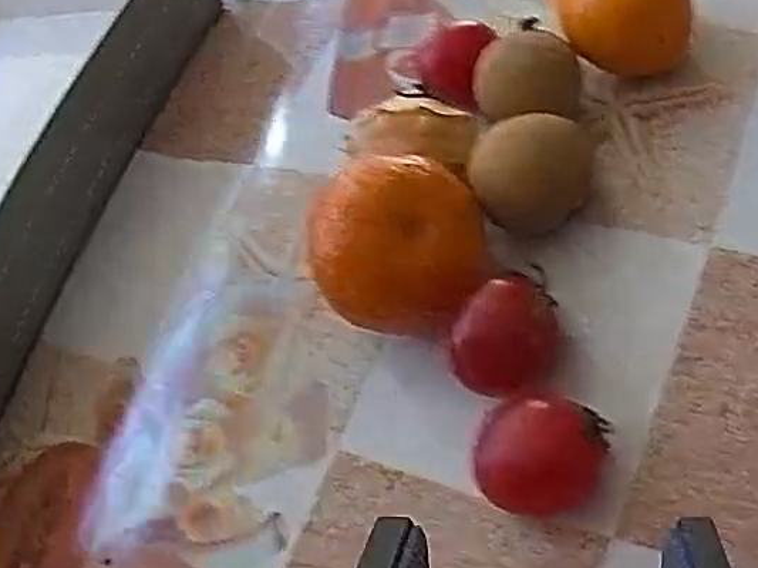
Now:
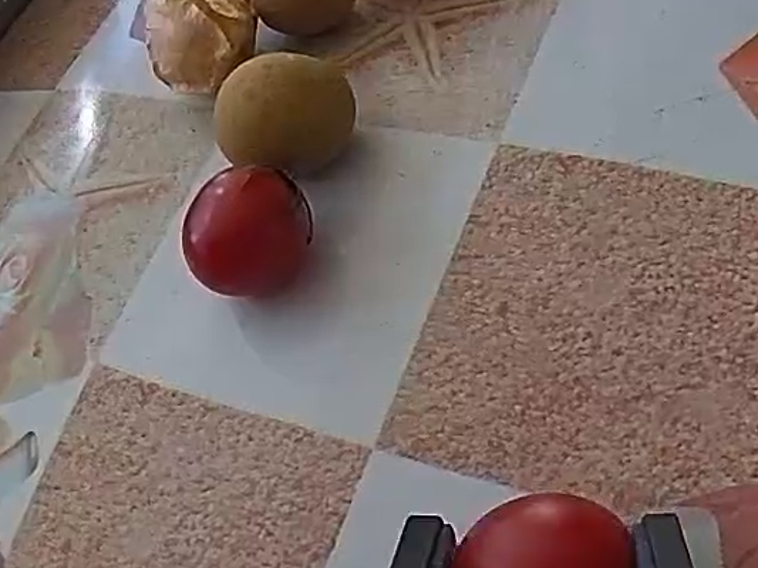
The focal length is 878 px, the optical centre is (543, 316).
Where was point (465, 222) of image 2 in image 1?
[684, 325]
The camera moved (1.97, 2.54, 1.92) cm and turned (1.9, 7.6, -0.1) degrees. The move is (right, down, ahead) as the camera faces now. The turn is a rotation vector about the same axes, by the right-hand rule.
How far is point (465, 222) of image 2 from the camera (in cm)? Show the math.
In image 1: (684, 325)
Lens distortion: small
With the camera's turn undone = (684, 325) rotated by (-1.9, -7.6, 0.1) degrees = (566, 354)
Parallax in y = 354 - 222 = 132 px
Pixels from centre = 354 - 316 = 38 px
Depth = (focal length · move down - pixels from centre · move ahead) / parallax = (878 · 2.54 - 38 · 1.92) / 132 = (2230.12 - 72.96) / 132 = 2157.16 / 132 = 16.3 cm
